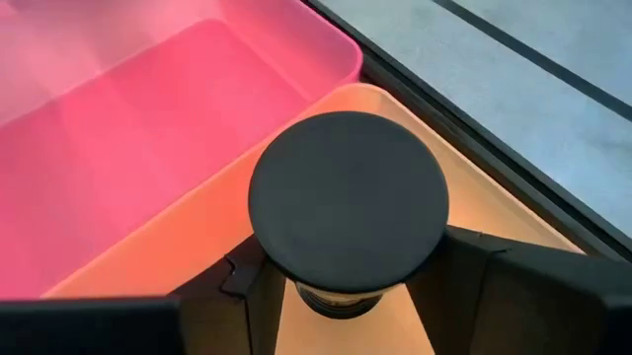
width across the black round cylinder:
4.6 cm
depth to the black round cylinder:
7.5 cm
